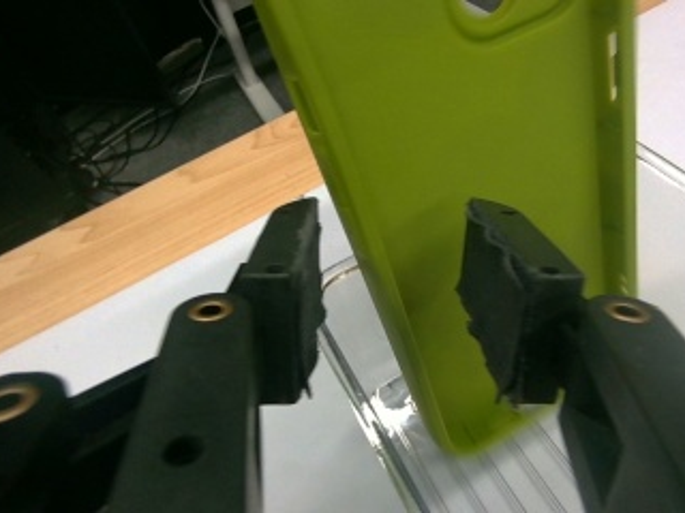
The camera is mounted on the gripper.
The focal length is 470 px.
Prompt: distance from camera to the spot at (253, 274)?
Response: Depth: 0.081 metres.

Prompt: Please tell me whether the spot at (95, 86) or the spot at (525, 180) is farther from the camera.
Response: The spot at (95, 86) is further.

Prompt: Now determine: the spot at (392, 110) or the spot at (272, 283), which is farther from the camera?
Response: The spot at (392, 110) sits farther back.

Prompt: Quick check: how far is the spot at (253, 274) from the spot at (234, 225)?
Response: Around 0.195 metres, point to point.

Prompt: Tell me if the spot at (9, 161) is nearer to the camera than 2 metres. Answer yes or no.
Response: yes

Prompt: How far is the spot at (95, 86) away from the spot at (272, 283)?
Response: Looks like 1.570 metres.

Prompt: what depth is the spot at (234, 225) at
Response: 0.270 metres from the camera.

